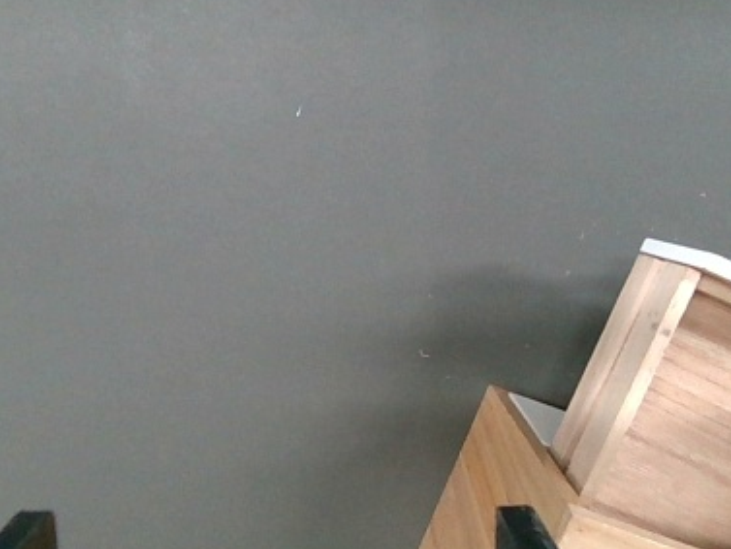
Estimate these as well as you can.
<question>Find the distance between pixel (x=68, y=55) and pixel (x=621, y=66).
[1] 22.7 inches [2] 15.8 inches</question>
<answer>[2]</answer>
<question>What's the camera depth reading for pixel (x=603, y=160)?
[1] 5.6 inches [2] 11.1 inches [3] 22.2 inches [4] 44.1 inches</question>
<answer>[3]</answer>
<question>Depth estimate for pixel (x=493, y=237), please.
[1] 22.4 inches [2] 10.4 inches</question>
<answer>[1]</answer>
<question>Can you tell how far pixel (x=627, y=348) is from the camera?
[1] 16.9 inches [2] 24.0 inches</question>
<answer>[1]</answer>
